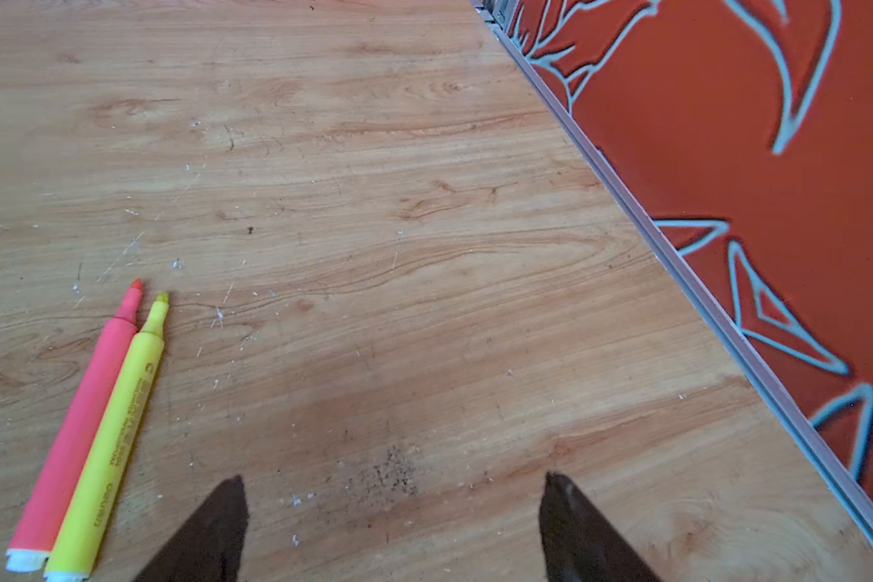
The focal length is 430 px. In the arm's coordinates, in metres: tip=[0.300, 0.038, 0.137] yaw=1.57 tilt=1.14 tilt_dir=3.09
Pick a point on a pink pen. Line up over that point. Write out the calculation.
Pink pen: pixel (31, 544)
Spot straight below the gripper: (359, 558)
Offset right in the picture ≈ -0.128 m
Offset up in the picture ≈ 0.003 m
Picture right, in the arm's axes = (cos(yaw), sin(yaw)) = (cos(1.57), sin(1.57)) = (0.001, 1.000)
Picture up, in the arm's axes = (-sin(yaw), cos(yaw)) = (-1.000, 0.001)
Move = offset right × picture right + offset up × picture up = -0.128 × (0.001, 1.000) + 0.003 × (-1.000, 0.001) = (-0.003, -0.128) m
Goal = tip + move = (0.300, 0.038) + (-0.003, -0.128) = (0.297, -0.090) m
Length of the move = √((-0.003)² + (-0.128)²) = 0.128 m
Already lined up (within 0.02 m)? 0.128 ≥ 0.02, so no
